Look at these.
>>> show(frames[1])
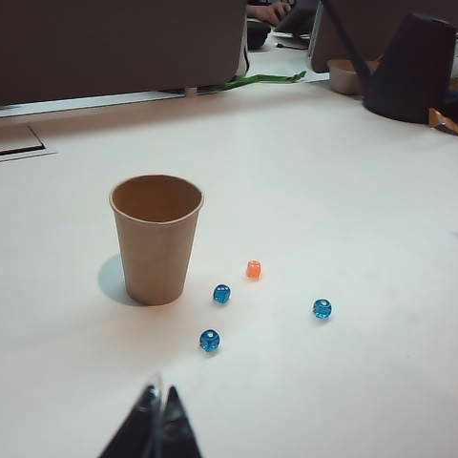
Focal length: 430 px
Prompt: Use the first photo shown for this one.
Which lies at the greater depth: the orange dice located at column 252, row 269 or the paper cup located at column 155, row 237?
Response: The orange dice

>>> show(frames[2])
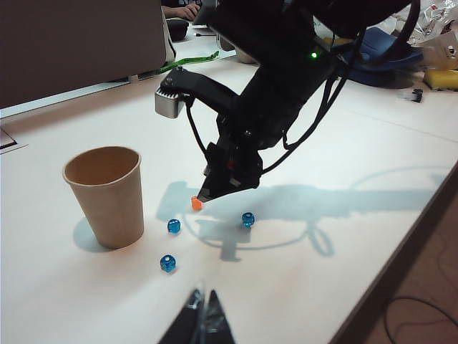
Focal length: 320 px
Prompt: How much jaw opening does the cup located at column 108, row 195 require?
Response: 6.4 cm

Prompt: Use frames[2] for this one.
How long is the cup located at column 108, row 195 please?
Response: 10.9 cm

